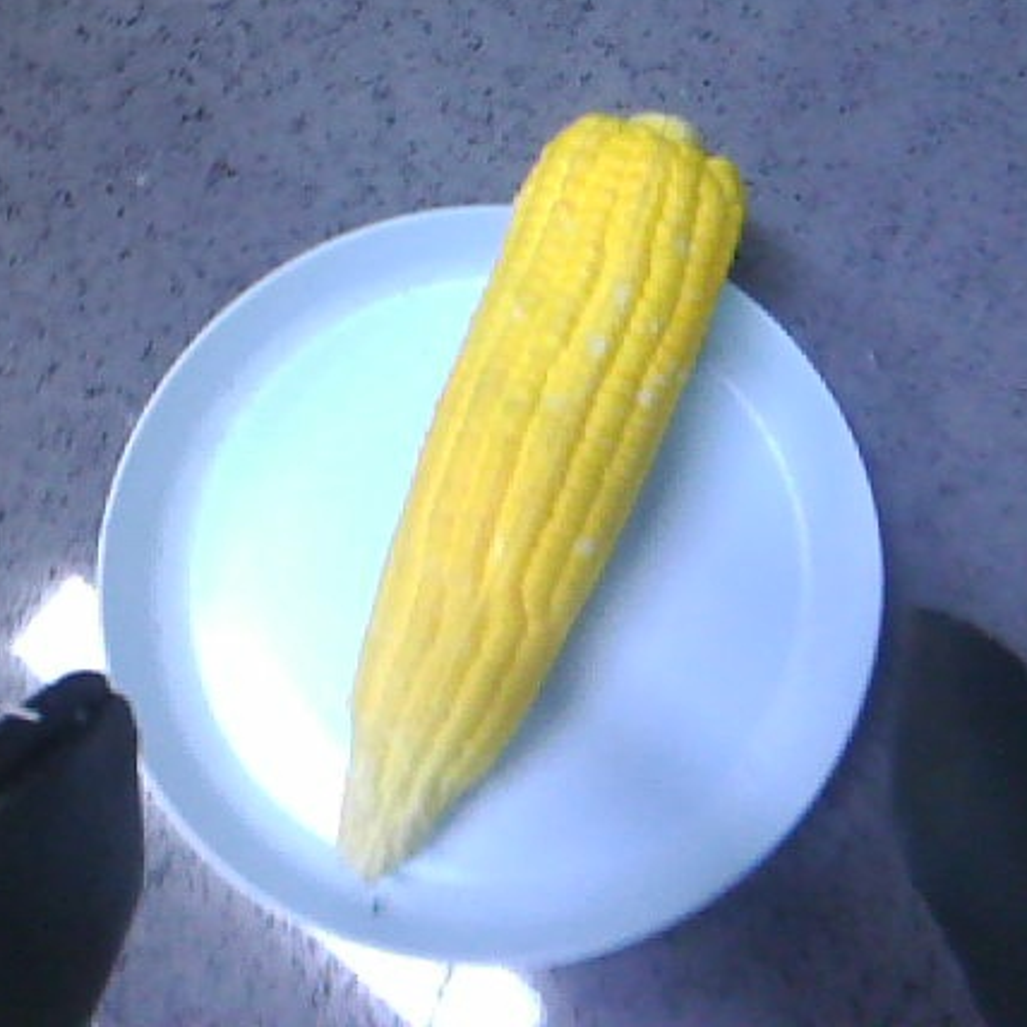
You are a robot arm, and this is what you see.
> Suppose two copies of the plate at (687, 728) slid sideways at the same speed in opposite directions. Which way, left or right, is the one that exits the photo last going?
left
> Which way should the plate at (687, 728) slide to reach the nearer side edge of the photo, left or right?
right
